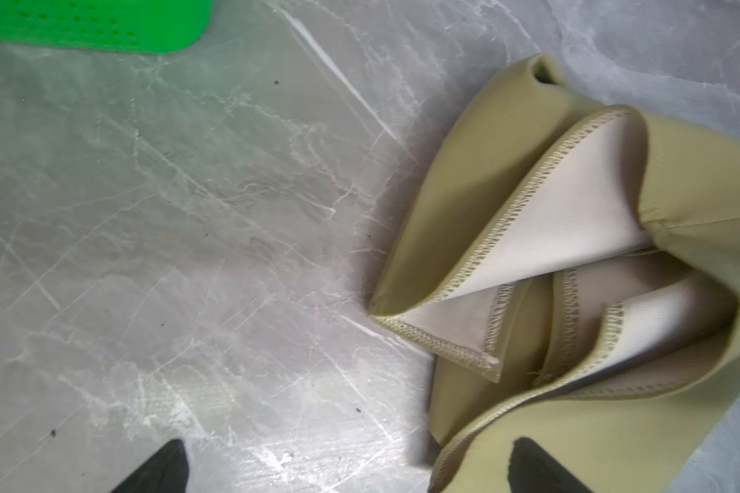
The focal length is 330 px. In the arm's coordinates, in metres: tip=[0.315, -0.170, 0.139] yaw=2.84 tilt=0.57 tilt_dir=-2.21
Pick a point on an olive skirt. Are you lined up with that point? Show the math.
Olive skirt: pixel (711, 234)
Where the gripper would land: (308, 365)
Offset right in the picture ≈ 0.178 m
Offset up in the picture ≈ 0.068 m
Picture right, in the arm's axes = (cos(yaw), sin(yaw)) = (cos(2.84), sin(2.84)) = (-0.955, 0.297)
Picture up, in the arm's axes = (-sin(yaw), cos(yaw)) = (-0.297, -0.955)
Move = offset right * picture right + offset up * picture up = 0.178 * (-0.955, 0.297) + 0.068 * (-0.297, -0.955) = (-0.190, -0.012) m
New position = tip + move = (0.315, -0.170) + (-0.190, -0.012) = (0.125, -0.182) m
Length of the move = sqrt((-0.190)^2 + (-0.012)^2) = 0.190 m
Lined up (within 0.02 m)? 0.190 >= 0.02, so no
